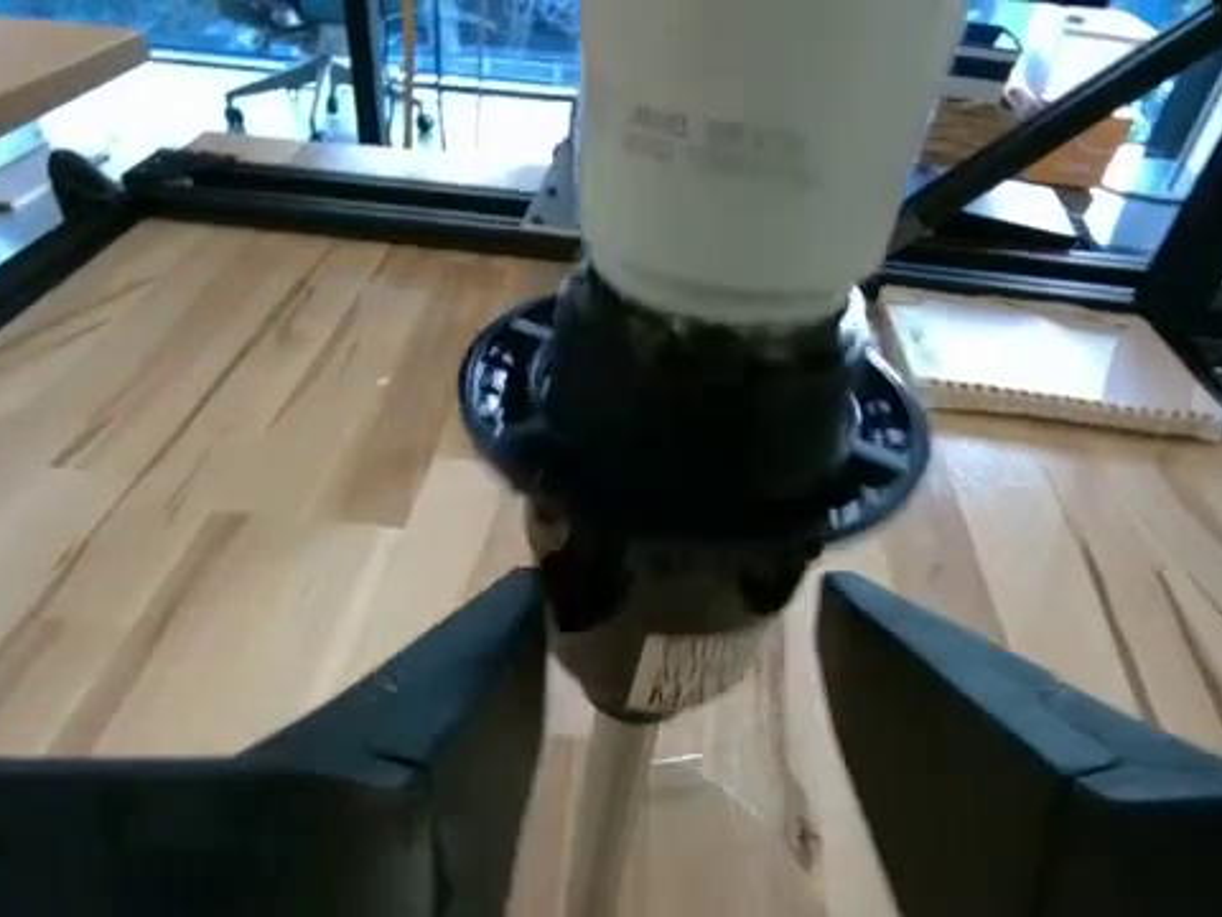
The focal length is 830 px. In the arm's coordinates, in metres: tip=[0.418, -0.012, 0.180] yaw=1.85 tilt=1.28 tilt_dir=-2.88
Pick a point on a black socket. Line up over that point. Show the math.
Black socket: at (696, 485)
Going straight down, the gripper lands at: (663, 608)
Offset right in the image ≈ 0.000 m
Offset up in the image ≈ -0.012 m (measured in the arm's xy plane; from this camera angle, the point appears above the landing spot)
Image right, in the arm's axes = (cos(yaw), sin(yaw)) = (cos(1.85), sin(1.85)) = (-0.276, 0.961)
Image up, in the arm's axes = (-sin(yaw), cos(yaw)) = (-0.961, -0.276)
Move = offset right · image right + offset up · image up = 0.000 · (-0.276, 0.961) + (-0.012) · (-0.961, -0.276) = (0.012, 0.003) m
New position = tip + move = (0.418, -0.012) + (0.012, 0.003) = (0.430, -0.009) m
Distance to move = √(0.012² + 0.003²) = 0.012 m
Lined up before moving (within 0.02 m)? 0.012 < 0.02, so yes
